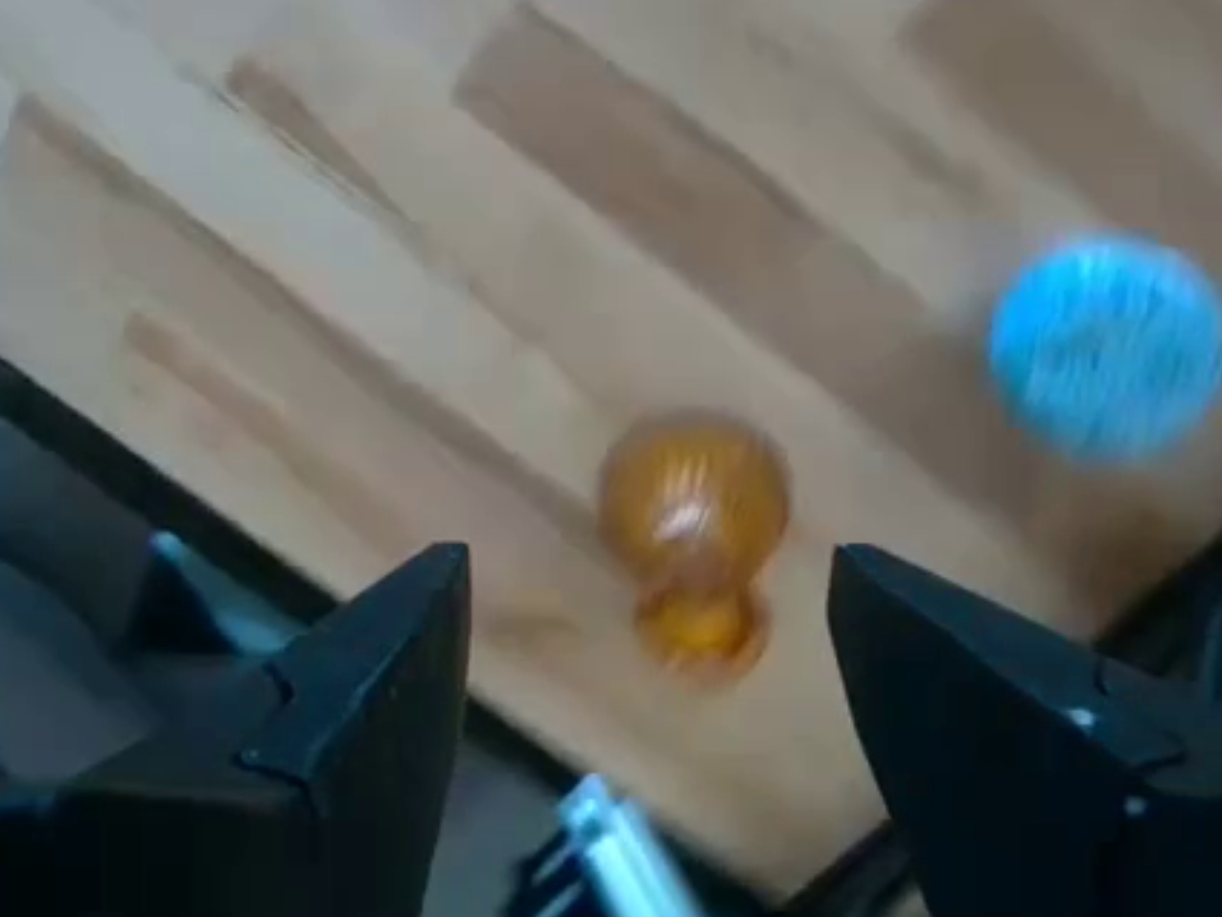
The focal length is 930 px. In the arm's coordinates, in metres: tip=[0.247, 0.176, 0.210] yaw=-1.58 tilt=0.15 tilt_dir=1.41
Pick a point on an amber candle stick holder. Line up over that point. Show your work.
Amber candle stick holder: at (691, 478)
Going straight down, the gripper lands at: (705, 260)
Error right in the image ≈ 0.000 m
Error up in the image ≈ -0.070 m
Image right, in the arm's axes = (cos(yaw), sin(yaw)) = (cos(-1.58), sin(-1.58)) = (-0.009, -1.000)
Image up, in the arm's axes = (-sin(yaw), cos(yaw)) = (1.000, -0.009)
Move = error right · image right + error up · image up = 0.000 · (-0.009, -1.000) + (-0.070) · (1.000, -0.009) = (-0.070, 0.001) m
Goal = tip + move = (0.247, 0.176) + (-0.070, 0.001) = (0.177, 0.177) m
Length of the move = √((-0.070)² + 0.001²) = 0.070 m
Lined up already (within 0.02 m)? 0.070 ≥ 0.02, so no
